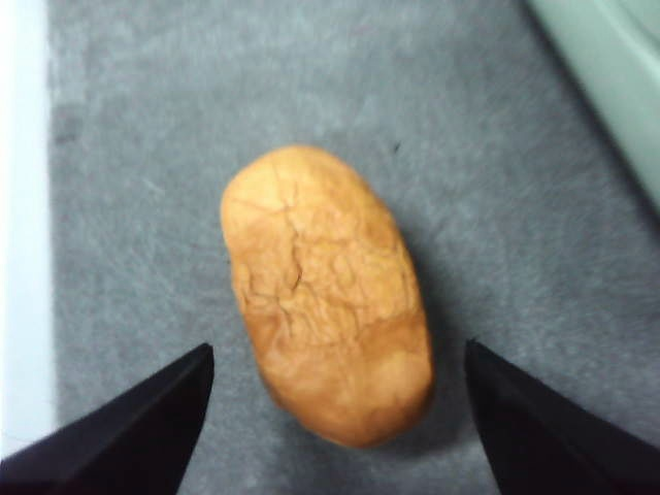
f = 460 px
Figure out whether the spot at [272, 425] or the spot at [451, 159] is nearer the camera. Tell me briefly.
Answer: The spot at [272, 425] sits closer.
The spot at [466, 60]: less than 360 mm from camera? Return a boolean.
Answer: true
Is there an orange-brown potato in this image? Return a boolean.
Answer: true
